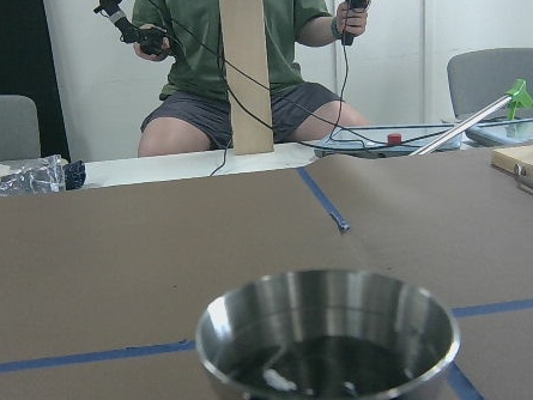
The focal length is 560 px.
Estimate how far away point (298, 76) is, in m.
1.66
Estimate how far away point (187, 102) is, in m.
1.57
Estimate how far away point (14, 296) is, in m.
0.41
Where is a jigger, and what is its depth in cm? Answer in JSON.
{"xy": [325, 362], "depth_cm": 12.5}
